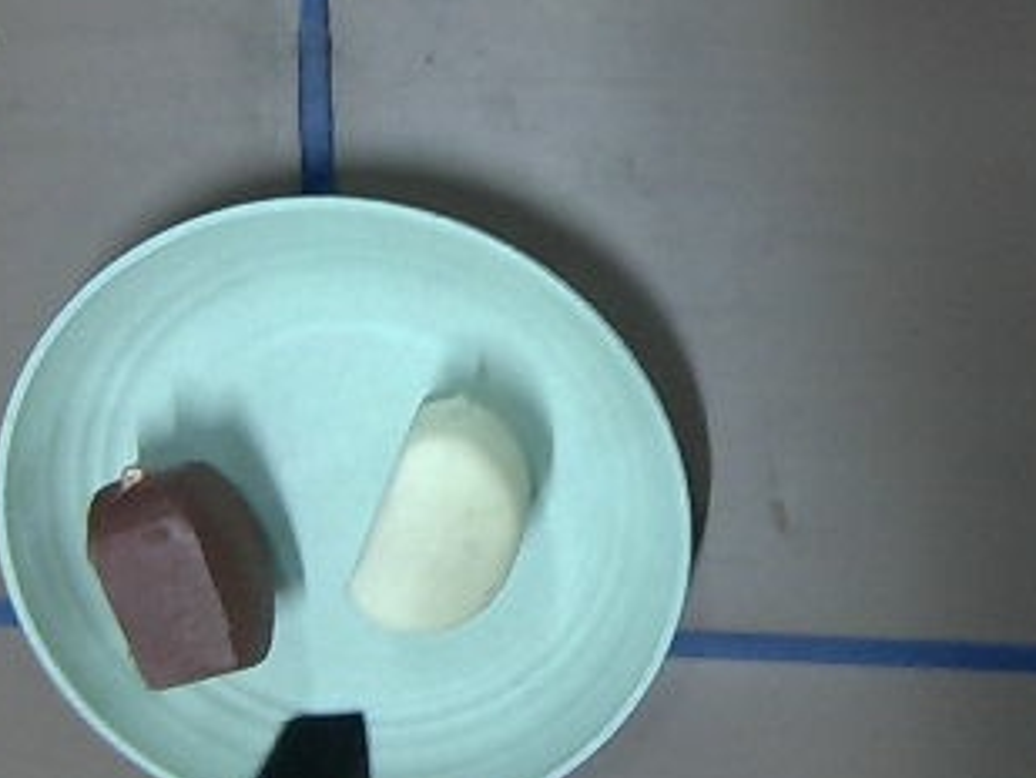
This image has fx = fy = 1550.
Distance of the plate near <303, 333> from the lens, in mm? The plate near <303, 333> sits about 452 millimeters away.
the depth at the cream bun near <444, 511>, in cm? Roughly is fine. Roughly 42 centimeters from the viewpoint.
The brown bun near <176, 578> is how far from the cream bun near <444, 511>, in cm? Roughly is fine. 8 centimeters or so.
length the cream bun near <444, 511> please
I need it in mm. My estimate is 65 millimeters.
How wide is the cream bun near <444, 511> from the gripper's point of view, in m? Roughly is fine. It measures about 0.04 meters.
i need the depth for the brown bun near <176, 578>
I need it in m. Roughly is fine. Estimated at 0.43 meters.
